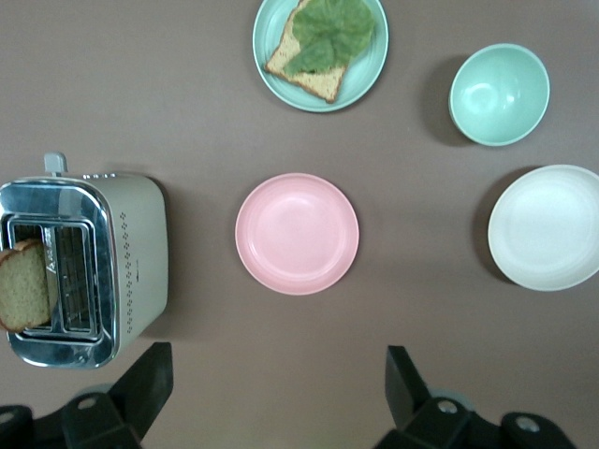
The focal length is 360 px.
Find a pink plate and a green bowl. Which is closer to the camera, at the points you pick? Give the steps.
Pink plate: pixel (296, 228), depth ≈ 60.2 cm
Green bowl: pixel (500, 88), depth ≈ 53.6 cm
Compare the depths: 53.6 < 60.2
Answer: green bowl
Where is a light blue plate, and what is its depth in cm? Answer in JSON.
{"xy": [362, 72], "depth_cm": 54.5}
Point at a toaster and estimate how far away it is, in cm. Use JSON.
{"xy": [98, 224], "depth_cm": 43.6}
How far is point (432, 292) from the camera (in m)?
0.609
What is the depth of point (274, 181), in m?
0.585
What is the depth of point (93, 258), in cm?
44.8
